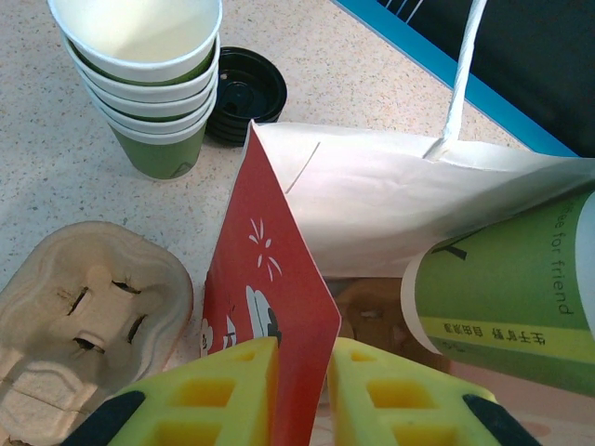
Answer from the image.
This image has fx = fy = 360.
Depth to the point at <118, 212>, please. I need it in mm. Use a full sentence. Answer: As far as I can tell, the point at <118, 212> is 330 millimetres from the camera.
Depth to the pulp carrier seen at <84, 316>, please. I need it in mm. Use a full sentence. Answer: As far as I can tell, the pulp carrier seen at <84, 316> is 254 millimetres from the camera.
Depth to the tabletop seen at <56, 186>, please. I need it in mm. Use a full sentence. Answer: As far as I can tell, the tabletop seen at <56, 186> is 323 millimetres from the camera.
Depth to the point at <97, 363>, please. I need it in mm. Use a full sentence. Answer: As far as I can tell, the point at <97, 363> is 236 millimetres from the camera.
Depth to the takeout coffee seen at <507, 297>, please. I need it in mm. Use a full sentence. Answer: As far as I can tell, the takeout coffee seen at <507, 297> is 136 millimetres from the camera.
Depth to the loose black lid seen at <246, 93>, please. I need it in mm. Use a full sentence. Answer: As far as I can tell, the loose black lid seen at <246, 93> is 360 millimetres from the camera.
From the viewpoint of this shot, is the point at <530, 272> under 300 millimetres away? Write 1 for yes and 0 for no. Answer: 1
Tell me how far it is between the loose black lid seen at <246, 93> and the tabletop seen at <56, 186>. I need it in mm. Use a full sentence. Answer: Taking depth into account, the loose black lid seen at <246, 93> and the tabletop seen at <56, 186> are 196 millimetres apart.
